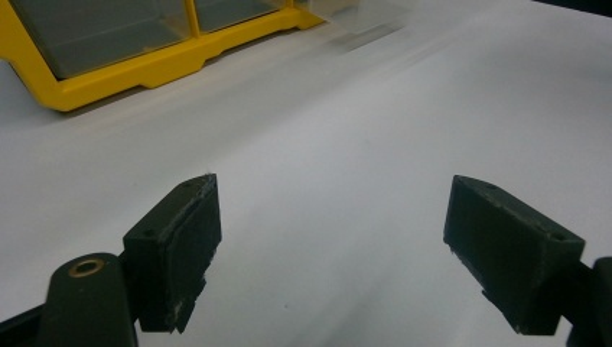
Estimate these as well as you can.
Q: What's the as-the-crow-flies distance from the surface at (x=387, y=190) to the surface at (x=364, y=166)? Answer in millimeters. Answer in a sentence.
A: The estimated distance from the surface at (x=364, y=166) to the surface at (x=387, y=190) is 24 millimeters.
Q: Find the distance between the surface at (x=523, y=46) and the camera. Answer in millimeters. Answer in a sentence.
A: The camera is separated from the surface at (x=523, y=46) by 363 millimeters.
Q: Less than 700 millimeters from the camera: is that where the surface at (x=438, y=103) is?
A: Yes.
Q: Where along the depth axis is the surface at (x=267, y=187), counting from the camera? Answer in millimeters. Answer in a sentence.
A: In this image, the depth of the surface at (x=267, y=187) is roughly 204 millimeters.
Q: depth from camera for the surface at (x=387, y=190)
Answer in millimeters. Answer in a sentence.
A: From the lens, the surface at (x=387, y=190) is about 206 millimeters away.
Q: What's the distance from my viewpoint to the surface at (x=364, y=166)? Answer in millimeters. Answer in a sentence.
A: Measured from the camera, the surface at (x=364, y=166) is 220 millimeters away.
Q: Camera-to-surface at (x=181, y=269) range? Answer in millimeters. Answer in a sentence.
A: The distance from the camera to the surface at (x=181, y=269) comes out to 70 millimeters.
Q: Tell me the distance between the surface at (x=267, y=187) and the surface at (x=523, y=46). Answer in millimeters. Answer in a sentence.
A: The distance of the surface at (x=267, y=187) from the surface at (x=523, y=46) is about 358 millimeters.
